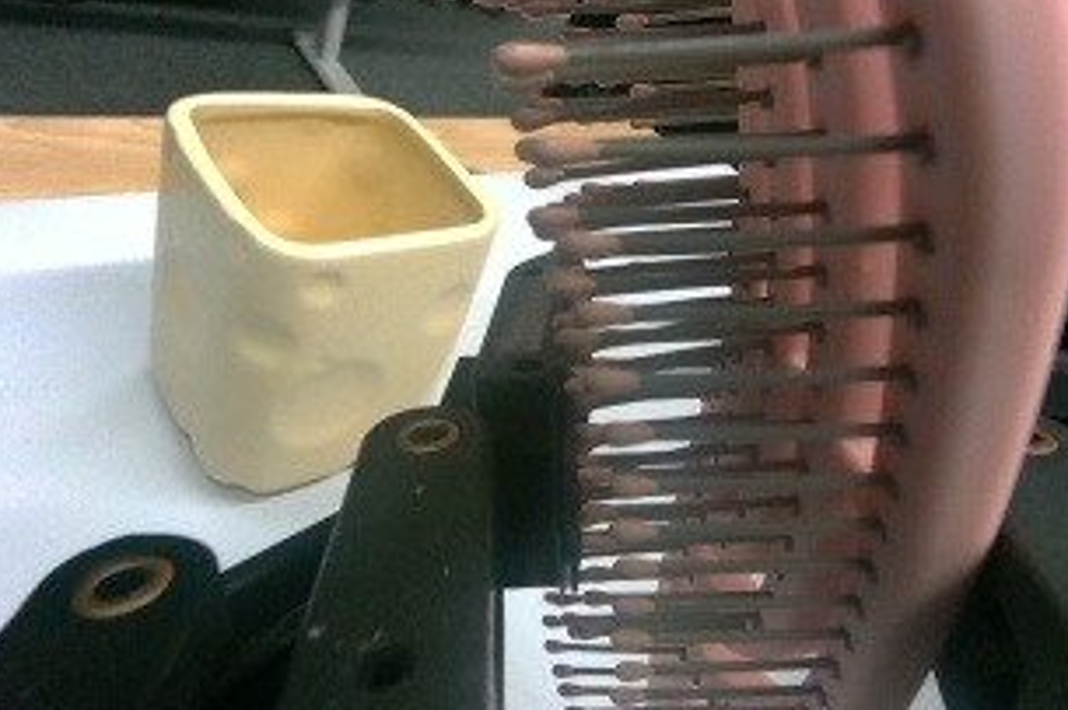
From this photo, how wide is the cup? Report lengths in metres. Digits only.
0.099
What depth does the camera see the cup at? Report lengths in metres. Digits only.
0.283
